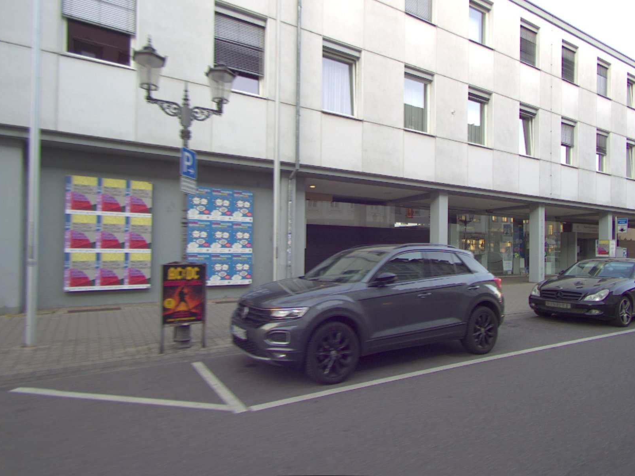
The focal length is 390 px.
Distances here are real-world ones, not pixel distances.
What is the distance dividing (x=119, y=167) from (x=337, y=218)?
828 cm

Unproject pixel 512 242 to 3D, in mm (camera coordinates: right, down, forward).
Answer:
(11987, 260, 23763)

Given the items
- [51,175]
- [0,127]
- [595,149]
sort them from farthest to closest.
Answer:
[595,149] → [51,175] → [0,127]

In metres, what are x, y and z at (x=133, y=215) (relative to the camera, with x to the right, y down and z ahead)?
(-4.44, -0.52, 9.57)

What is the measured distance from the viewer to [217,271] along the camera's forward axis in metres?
10.6

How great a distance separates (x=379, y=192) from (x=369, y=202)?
1.14 m

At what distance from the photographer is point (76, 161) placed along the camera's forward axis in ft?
29.9

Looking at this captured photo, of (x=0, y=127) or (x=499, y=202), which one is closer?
(x=0, y=127)

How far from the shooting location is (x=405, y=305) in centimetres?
490

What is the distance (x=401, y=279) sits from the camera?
498 centimetres

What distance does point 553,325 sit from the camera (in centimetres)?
768

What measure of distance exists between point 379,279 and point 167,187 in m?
7.27

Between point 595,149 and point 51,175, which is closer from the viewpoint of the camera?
point 51,175

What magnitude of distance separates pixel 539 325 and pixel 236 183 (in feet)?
26.7

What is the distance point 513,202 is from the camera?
60.4 ft

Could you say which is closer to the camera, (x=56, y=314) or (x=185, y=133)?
(x=185, y=133)

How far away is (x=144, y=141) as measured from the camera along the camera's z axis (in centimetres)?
916

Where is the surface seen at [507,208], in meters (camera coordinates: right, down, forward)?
(10.20, -1.52, 20.75)

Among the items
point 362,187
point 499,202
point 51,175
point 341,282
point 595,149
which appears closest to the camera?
point 341,282

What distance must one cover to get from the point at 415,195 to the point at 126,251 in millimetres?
10521

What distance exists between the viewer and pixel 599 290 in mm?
7982

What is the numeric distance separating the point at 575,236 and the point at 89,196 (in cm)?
2928

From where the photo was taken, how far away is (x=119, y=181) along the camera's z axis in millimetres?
9403
